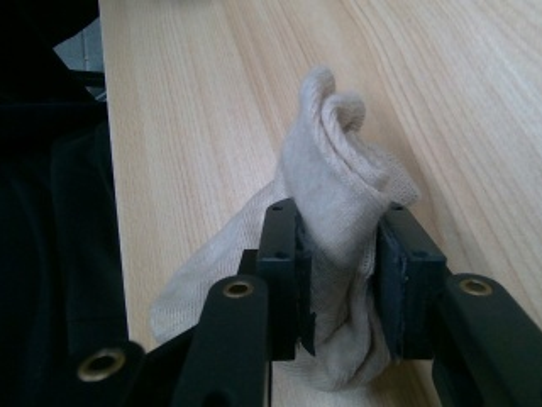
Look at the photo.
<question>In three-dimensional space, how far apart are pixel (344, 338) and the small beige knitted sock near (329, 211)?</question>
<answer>It's about 1.3 in.</answer>
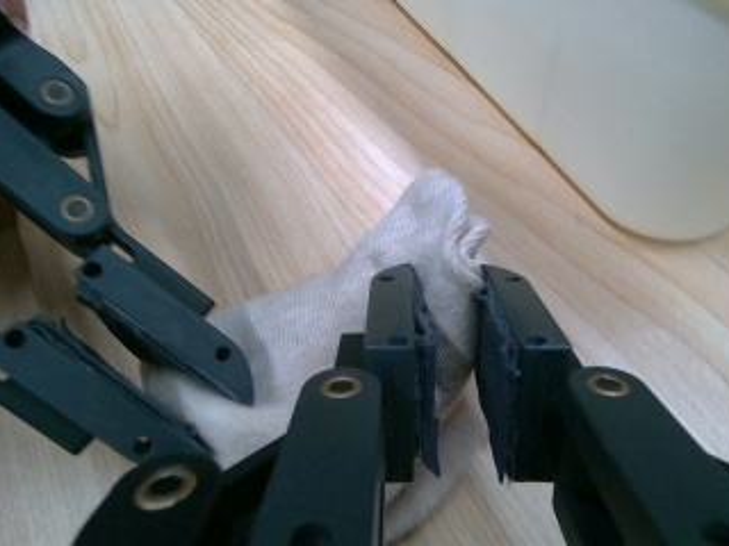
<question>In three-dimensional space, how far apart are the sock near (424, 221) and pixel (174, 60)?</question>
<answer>It's about 6.6 in.</answer>
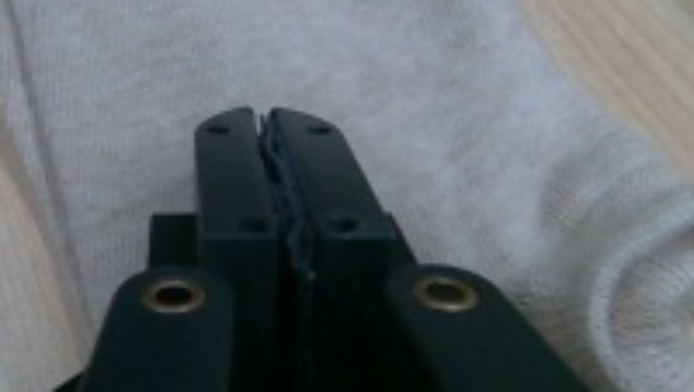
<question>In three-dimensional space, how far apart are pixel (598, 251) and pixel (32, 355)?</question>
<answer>It's about 2.9 in.</answer>
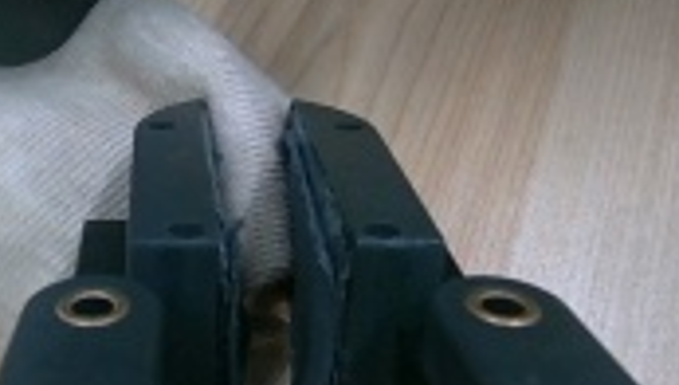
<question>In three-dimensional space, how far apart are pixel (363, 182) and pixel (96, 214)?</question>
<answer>It's about 1.2 in.</answer>
